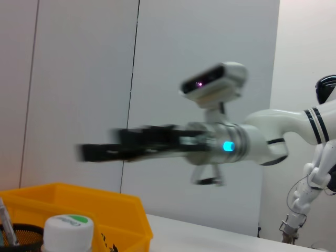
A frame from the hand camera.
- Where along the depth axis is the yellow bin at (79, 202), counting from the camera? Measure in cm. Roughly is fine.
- 61 cm from the camera.
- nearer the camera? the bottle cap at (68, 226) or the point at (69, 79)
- Should be the bottle cap at (68, 226).
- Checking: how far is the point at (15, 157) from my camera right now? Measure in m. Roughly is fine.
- Somewhere near 0.56 m.
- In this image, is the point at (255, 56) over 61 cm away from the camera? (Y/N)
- Y.
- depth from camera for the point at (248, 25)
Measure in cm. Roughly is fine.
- I'd say 87 cm.
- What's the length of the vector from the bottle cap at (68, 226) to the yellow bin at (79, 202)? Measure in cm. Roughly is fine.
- The distance is about 43 cm.
